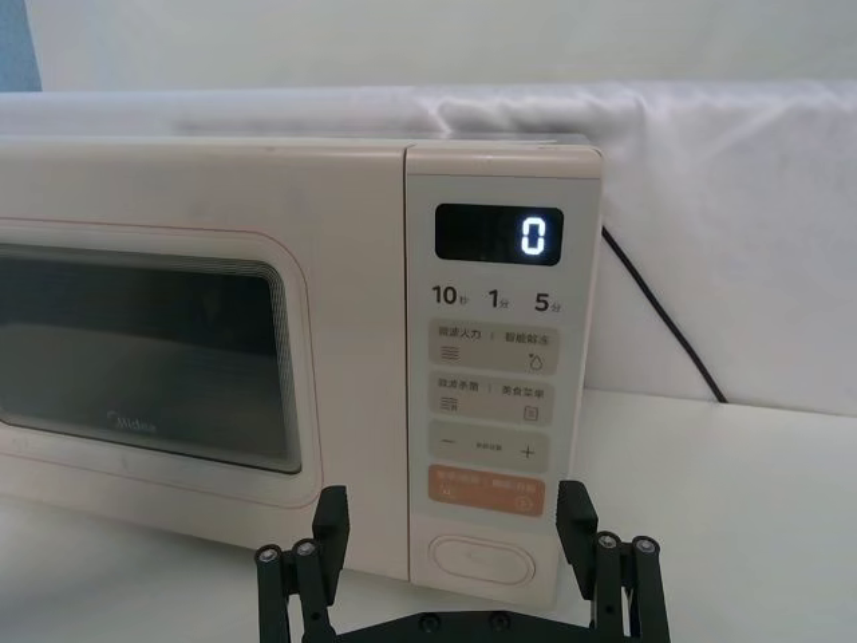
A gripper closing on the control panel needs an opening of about 79 millimeters.
